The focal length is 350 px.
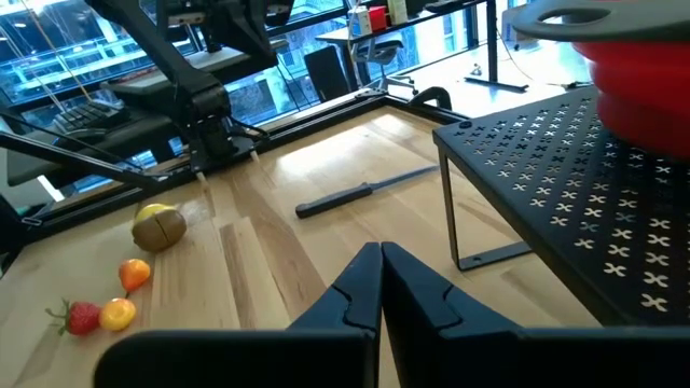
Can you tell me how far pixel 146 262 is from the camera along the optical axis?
18.15 inches

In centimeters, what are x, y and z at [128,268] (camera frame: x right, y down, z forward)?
(-26.5, 8.9, 41.1)

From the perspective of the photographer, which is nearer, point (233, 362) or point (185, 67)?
point (233, 362)

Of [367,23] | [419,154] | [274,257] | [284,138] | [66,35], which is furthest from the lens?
[66,35]

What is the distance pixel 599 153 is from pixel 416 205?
25.3 cm

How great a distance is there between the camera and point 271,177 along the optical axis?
1.974ft

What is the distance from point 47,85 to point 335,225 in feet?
12.27

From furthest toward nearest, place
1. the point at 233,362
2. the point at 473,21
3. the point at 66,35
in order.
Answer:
the point at 473,21 > the point at 66,35 > the point at 233,362

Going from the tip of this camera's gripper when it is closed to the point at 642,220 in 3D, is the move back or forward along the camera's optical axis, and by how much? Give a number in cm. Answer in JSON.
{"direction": "forward", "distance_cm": 3.0}

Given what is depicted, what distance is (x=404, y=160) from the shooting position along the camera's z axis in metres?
0.54

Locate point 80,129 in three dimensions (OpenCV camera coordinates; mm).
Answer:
(-698, -165, 886)

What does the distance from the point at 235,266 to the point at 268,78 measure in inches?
135.14

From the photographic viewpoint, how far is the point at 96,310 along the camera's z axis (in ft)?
1.21

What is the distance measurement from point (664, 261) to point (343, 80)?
135.79 inches

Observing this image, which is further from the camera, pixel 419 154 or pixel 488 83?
pixel 488 83

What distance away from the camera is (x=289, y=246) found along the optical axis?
42.0cm

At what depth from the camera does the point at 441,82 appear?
3.54m

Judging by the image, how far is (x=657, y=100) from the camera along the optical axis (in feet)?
0.47

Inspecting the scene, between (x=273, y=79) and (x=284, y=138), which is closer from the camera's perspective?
(x=284, y=138)

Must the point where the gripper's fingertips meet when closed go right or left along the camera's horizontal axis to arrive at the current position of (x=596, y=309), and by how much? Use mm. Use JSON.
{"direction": "right", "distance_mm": 73}

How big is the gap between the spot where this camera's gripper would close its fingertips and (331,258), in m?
0.28

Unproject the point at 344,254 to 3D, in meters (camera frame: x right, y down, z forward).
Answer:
(-0.008, 0.066, 0.383)

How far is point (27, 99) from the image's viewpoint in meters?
2.90

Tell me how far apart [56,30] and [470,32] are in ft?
12.81

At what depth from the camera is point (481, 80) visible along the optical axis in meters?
3.43

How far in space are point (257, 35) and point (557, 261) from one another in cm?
42.5

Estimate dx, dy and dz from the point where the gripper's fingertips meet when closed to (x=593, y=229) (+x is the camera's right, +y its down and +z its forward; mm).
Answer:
(88, -4, 32)
